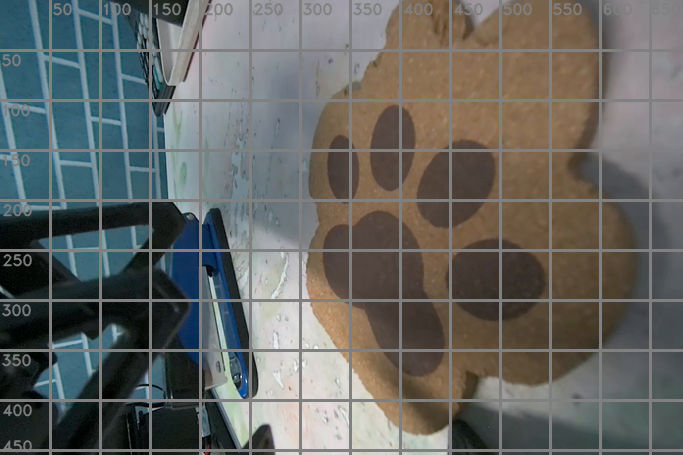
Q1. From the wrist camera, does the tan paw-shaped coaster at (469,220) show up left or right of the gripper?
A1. Right

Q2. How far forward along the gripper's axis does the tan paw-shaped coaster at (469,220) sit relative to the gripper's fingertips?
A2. Roughly 16 mm

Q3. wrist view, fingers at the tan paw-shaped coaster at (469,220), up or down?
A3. Up

